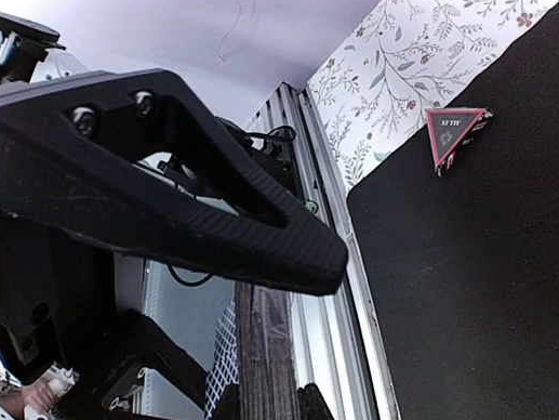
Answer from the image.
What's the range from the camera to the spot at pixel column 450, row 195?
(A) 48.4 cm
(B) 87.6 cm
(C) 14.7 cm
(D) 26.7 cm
D
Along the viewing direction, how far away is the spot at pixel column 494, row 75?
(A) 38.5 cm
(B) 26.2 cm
B
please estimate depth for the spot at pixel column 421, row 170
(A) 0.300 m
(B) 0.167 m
A
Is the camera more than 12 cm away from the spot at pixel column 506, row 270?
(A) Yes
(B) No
A
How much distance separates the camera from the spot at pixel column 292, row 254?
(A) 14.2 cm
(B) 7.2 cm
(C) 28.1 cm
B
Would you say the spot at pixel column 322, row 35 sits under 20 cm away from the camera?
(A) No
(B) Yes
A
